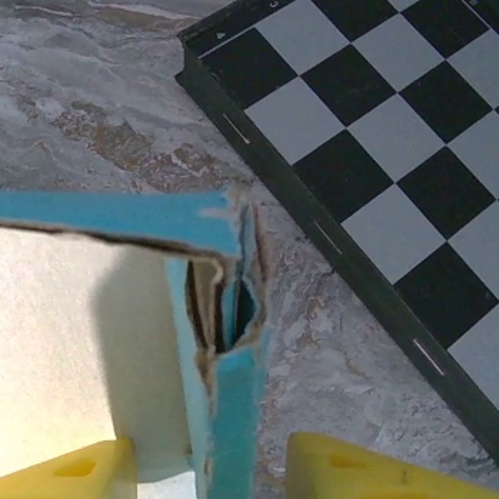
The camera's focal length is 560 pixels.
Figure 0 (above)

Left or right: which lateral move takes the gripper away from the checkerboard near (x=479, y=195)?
left
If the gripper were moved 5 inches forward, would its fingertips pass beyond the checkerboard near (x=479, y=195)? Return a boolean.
false
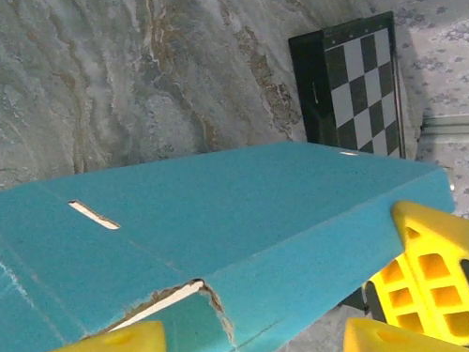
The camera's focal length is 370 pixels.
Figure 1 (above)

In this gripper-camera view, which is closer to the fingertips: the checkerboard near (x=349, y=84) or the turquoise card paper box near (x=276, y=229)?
turquoise card paper box
